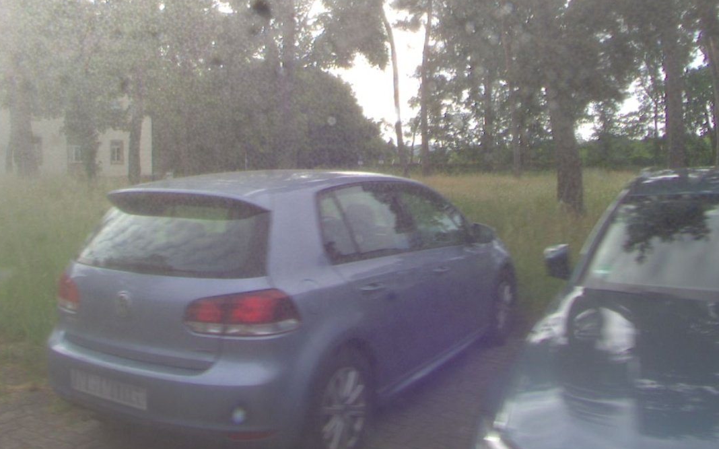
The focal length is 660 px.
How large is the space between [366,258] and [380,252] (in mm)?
321

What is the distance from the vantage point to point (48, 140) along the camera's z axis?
54043mm

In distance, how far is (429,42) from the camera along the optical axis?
4954 centimetres

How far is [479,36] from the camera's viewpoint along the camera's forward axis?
49.4 m

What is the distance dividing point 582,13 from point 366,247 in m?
5.07

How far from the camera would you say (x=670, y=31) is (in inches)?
329

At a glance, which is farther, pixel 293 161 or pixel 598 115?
pixel 293 161

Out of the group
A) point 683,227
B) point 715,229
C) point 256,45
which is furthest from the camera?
point 256,45

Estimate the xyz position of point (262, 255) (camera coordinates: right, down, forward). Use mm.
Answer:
(-446, 136, 3048)

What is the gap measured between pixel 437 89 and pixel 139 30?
33.5 metres

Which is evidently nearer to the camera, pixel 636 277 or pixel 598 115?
pixel 636 277

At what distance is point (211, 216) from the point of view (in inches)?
130

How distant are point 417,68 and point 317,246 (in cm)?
4995

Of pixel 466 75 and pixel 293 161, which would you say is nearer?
pixel 293 161

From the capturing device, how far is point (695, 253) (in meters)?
3.87

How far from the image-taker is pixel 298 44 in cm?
2438

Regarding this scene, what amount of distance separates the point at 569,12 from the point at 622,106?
2800 millimetres

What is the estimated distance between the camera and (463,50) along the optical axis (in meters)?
52.9

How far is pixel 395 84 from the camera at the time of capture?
37.3 meters

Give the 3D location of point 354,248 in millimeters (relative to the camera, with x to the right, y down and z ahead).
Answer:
(-29, 123, 3648)

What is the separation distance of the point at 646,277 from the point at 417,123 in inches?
1893

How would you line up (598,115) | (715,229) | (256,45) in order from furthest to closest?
1. (256,45)
2. (598,115)
3. (715,229)

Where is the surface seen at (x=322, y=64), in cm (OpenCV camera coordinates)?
(-129, -535, 2272)
